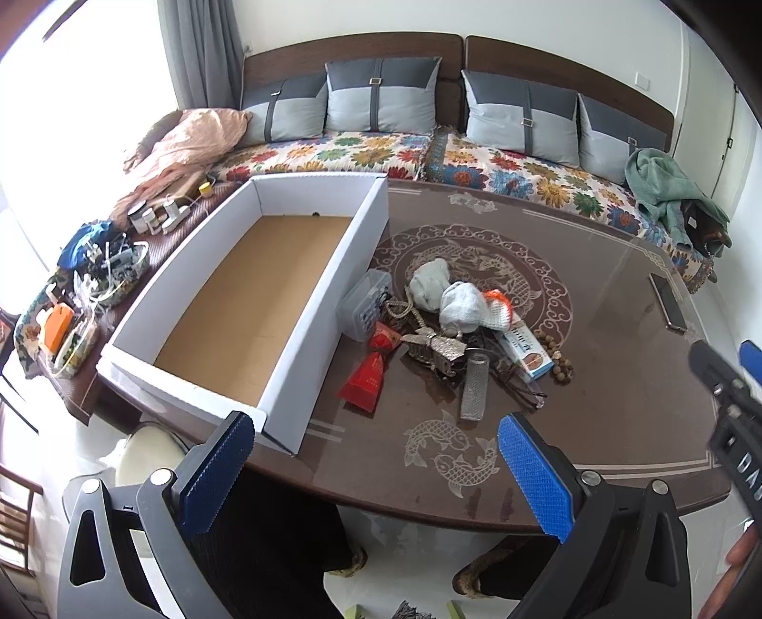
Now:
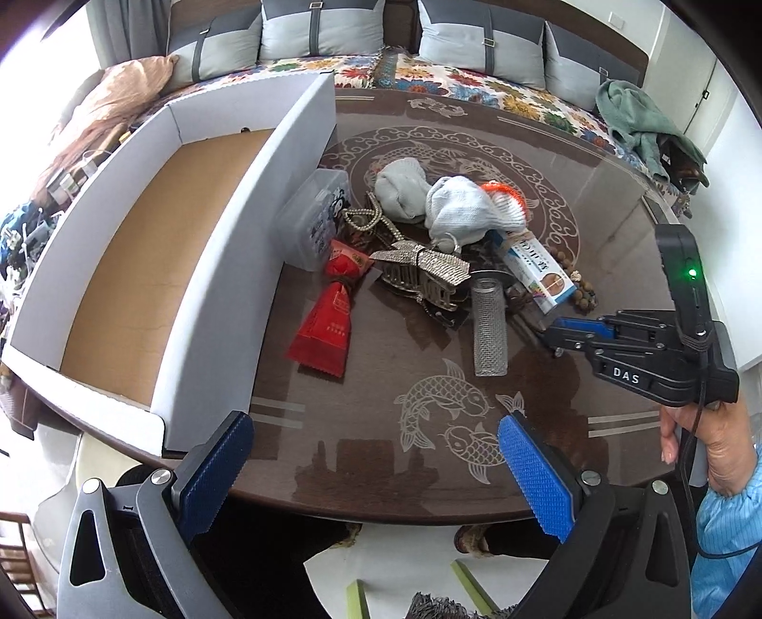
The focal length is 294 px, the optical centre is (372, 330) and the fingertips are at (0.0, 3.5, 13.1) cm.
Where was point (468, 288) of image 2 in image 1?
[465, 361]
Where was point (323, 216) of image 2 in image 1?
[372, 306]
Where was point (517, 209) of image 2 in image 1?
[505, 311]
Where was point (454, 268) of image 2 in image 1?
[454, 348]
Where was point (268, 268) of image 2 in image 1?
[333, 335]
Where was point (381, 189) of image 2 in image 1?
[413, 287]
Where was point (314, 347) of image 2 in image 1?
[356, 392]
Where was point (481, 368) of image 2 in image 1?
[464, 413]
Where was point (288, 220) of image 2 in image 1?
[349, 305]
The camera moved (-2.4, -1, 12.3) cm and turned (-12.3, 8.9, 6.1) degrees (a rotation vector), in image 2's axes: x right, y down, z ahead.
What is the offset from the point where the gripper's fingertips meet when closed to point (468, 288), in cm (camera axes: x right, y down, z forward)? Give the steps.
In image 1: (465, 361)
Lens distortion: small
With the camera's turn undone = (465, 361) rotated by (12.3, -8.9, -6.1) degrees = (416, 290)
Shift in x = 416 - 468 = -52 px
Pixels from centre = 416 - 372 = 44 px
Depth = (focal length · move right - pixels from centre · move ahead) / shift = (294 · (-2.4) - 44 · 12.3) / (-52) = (-705.6 - 541.2) / (-52) = -1246.8 / (-52) = 24.0 cm
Right of the camera ≈ 8.2 cm
Down from the camera ≈ -3.6 cm
From the fingertips = (right, down, depth) - fingertips = (8.2, -3.6, 24.0) - (0.0, 3.5, 13.1) = (8.2, -7.1, 10.9) cm
Would closing now pinch that exact spot? no
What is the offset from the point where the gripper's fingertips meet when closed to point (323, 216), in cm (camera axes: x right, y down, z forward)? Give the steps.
In image 1: (372, 306)
Lens distortion: too large to triangulate
Depth by eye ≈ 24.0 cm
Right of the camera ≈ -4.3 cm
Down from the camera ≈ -9.9 cm
From the fingertips = (right, down, depth) - fingertips = (-4.3, -9.9, 24.0) - (0.0, 3.5, 13.1) = (-4.3, -13.4, 10.9) cm
Would closing now pinch that exact spot? no
